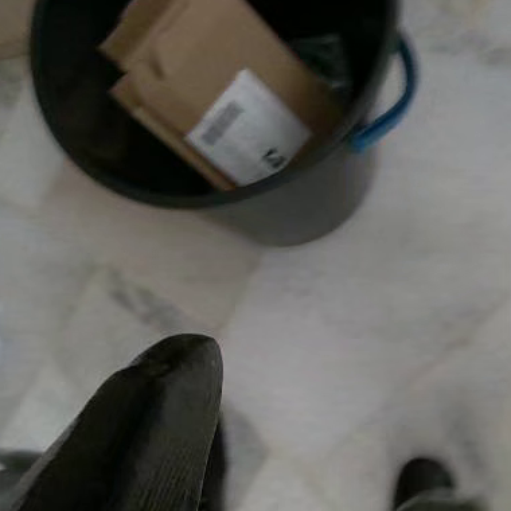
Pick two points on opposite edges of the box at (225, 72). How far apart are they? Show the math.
True size: about 15.0 cm
Opposite edges: (160, 139), (270, 28)
Size in the image = sqrt((270 - 160)^2 + (139 - 28)^2) = 156 px
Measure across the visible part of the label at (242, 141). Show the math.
True size: about 9.4 cm
Opposite edges: (218, 169), (279, 99)
Size in the image = sqrt((279 - 218)^2 + (169 - 99)^2) = 93 px
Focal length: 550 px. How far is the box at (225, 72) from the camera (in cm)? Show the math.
Depth = focal length * true size / size in the image = 550 * 15.0 / 156 = 52.9 cm
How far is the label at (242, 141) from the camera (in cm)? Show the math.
Depth = focal length * true size / size in the image = 550 * 9.4 / 93 = 55.6 cm
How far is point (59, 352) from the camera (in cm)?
70.7
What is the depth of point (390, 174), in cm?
64.4
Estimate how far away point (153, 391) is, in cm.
7.2
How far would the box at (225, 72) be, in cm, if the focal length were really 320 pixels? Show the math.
Depth = focal length * true size / size in the image = 320 * 15.0 / 156 = 30.8 cm
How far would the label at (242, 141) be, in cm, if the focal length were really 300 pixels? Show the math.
Depth = focal length * true size / size in the image = 300 * 9.4 / 93 = 30.3 cm
